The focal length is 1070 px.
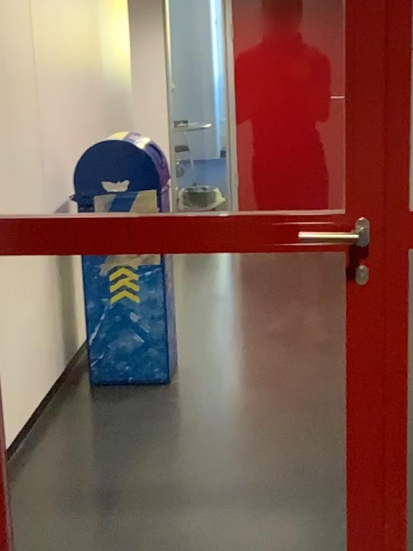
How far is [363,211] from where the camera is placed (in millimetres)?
2439

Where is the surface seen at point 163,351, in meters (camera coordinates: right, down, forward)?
(-0.19, 0.34, 4.79)

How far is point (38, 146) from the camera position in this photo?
4.35 m

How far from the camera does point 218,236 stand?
2500 mm

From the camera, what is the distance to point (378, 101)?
239cm

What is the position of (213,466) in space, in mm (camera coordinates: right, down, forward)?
(27, 691, 3847)

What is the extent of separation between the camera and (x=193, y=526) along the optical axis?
3380mm

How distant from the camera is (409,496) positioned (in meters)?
3.54

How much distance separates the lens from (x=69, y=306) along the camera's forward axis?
15.9ft

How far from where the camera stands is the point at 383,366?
2.52 m

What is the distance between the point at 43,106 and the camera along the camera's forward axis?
4.43m
